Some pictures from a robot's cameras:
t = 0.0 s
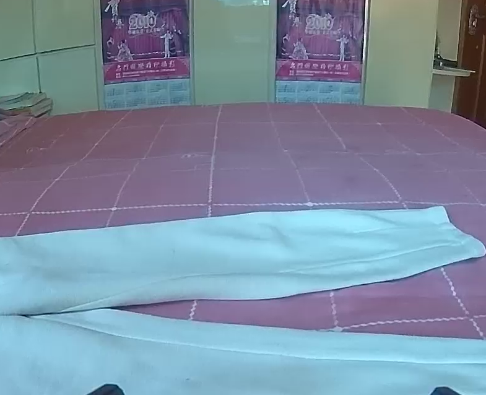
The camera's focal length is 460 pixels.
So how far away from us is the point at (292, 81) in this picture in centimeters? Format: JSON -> {"answer_cm": 204.1}
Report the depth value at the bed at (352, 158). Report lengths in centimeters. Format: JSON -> {"answer_cm": 93.8}
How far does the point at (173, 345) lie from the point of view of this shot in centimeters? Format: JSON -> {"answer_cm": 42.4}
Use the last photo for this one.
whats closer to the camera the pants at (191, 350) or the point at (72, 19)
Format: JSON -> {"answer": "pants at (191, 350)"}
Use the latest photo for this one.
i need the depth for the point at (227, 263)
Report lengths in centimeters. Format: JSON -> {"answer_cm": 57.3}
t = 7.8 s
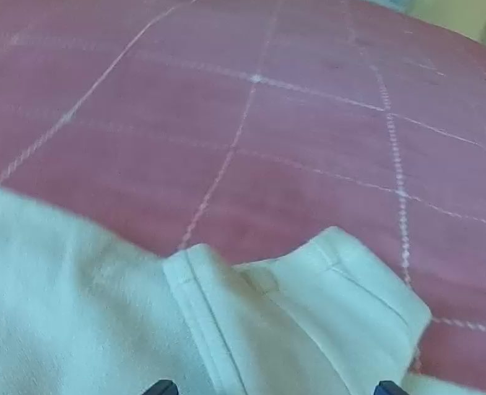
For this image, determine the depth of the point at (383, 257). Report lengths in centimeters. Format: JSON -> {"answer_cm": 31.1}
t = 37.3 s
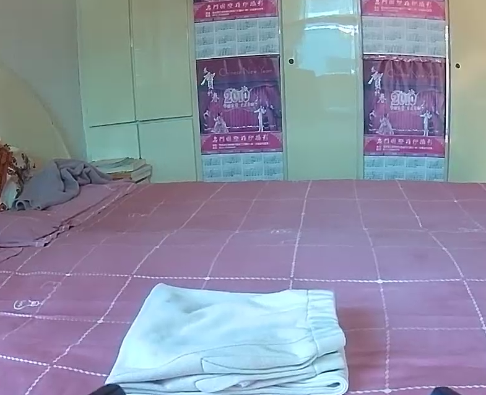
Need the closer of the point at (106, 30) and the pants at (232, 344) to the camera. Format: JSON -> {"answer": "pants at (232, 344)"}
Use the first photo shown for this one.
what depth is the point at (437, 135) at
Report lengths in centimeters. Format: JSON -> {"answer_cm": 114.9}
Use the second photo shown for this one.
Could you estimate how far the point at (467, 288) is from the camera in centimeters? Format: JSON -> {"answer_cm": 30.3}
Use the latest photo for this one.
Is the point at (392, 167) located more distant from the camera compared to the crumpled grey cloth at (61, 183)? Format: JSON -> {"answer": true}
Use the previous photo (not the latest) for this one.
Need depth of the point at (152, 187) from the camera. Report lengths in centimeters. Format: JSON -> {"answer_cm": 32.6}
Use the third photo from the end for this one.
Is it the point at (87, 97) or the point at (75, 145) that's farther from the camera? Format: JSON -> {"answer": "point at (87, 97)"}
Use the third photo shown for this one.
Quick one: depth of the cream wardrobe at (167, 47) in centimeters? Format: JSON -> {"answer_cm": 211.7}
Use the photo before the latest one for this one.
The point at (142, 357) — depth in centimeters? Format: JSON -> {"answer_cm": 20.4}
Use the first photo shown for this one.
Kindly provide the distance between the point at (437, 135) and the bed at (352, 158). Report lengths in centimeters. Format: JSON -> {"answer_cm": 36.7}
